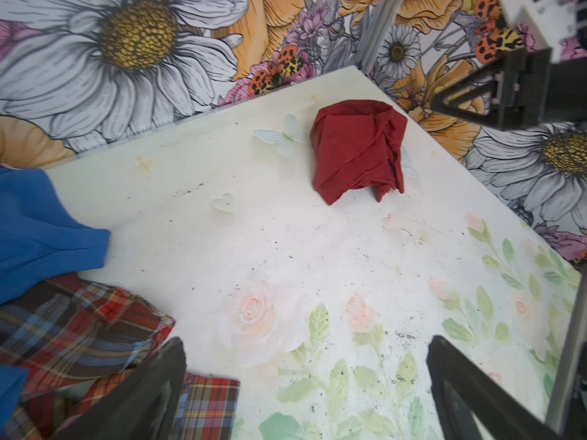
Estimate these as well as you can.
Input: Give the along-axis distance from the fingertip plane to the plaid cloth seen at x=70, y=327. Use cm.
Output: 11.8
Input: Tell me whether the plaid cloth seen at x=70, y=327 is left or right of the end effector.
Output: left
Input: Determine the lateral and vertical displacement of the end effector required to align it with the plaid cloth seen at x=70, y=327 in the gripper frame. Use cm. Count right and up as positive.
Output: [-24.0, -12.4]
